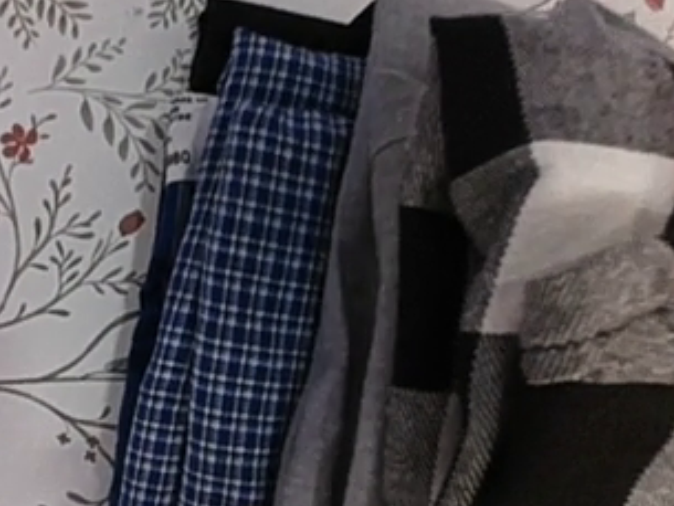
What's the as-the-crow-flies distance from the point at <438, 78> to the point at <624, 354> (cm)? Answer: 6.6 cm
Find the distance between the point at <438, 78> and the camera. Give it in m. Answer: 0.149 m
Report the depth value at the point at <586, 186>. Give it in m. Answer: 0.131 m
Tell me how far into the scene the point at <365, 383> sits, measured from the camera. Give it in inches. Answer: 6.4 in
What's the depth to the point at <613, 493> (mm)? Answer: 131 mm
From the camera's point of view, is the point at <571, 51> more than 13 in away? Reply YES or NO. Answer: NO
